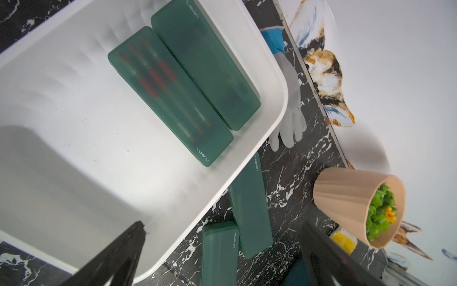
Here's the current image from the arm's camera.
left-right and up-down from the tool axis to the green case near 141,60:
10.8 centimeters left, then 8.0 centimeters up
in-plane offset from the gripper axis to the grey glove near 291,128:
14.0 centimeters right, then 4.1 centimeters down
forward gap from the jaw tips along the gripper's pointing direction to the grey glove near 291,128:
24.0 centimeters
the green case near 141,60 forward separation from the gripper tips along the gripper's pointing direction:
17.1 centimeters
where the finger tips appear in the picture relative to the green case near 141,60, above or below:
below
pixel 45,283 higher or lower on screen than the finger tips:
lower
